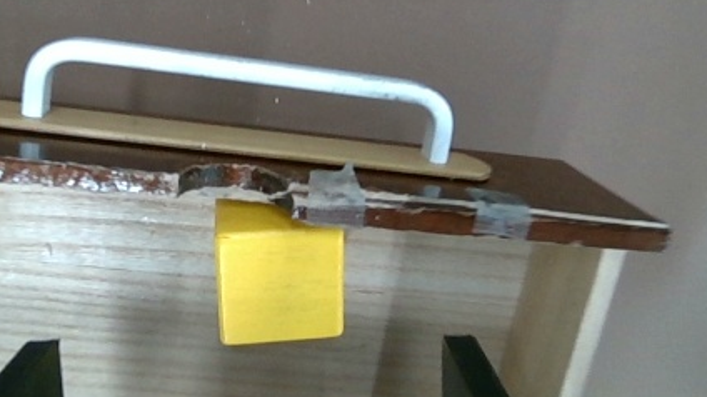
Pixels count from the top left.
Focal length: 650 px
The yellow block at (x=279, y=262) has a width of 0.046 m.
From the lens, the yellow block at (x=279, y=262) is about 0.237 m away.
